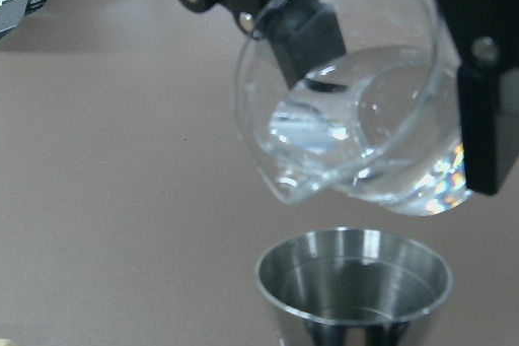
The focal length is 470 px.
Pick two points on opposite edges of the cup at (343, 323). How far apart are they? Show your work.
Actual span ≈ 3.4 cm
Opposite edges: (276, 323), (431, 323)
Apparent span = 431 − 276 = 155 px
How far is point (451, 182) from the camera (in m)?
0.117
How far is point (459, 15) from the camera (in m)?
0.087
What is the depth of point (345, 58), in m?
0.120
